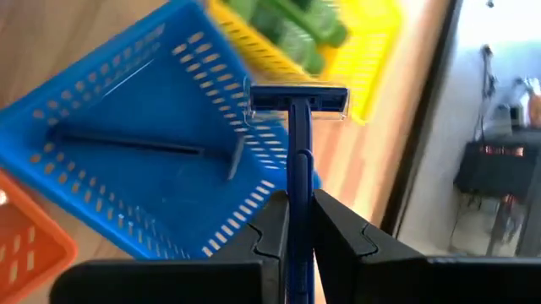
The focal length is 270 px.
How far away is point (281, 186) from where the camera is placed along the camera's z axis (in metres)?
0.23

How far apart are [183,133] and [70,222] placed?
0.286 ft

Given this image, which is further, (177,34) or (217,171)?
(217,171)

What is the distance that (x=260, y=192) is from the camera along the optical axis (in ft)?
0.77

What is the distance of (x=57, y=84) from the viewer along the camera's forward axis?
0.372 feet

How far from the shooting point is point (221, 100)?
19.5 centimetres

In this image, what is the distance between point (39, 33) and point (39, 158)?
74 mm

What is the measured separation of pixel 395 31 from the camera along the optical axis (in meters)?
0.24

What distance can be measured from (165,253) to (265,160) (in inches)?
3.82

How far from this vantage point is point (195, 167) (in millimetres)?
203

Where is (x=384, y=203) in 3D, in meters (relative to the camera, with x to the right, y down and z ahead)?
(0.143, 0.069, 0.361)

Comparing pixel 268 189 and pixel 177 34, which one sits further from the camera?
pixel 268 189

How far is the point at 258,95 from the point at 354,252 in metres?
0.07

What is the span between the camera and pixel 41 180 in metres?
0.12

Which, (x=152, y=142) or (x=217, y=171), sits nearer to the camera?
(x=152, y=142)

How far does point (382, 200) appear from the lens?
0.36m

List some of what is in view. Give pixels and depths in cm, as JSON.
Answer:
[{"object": "blue razor", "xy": [296, 119], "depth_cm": 10.5}, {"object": "blue basket", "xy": [128, 152], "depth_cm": 17.6}]

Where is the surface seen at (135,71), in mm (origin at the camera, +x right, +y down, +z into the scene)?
(-89, -51, 174)
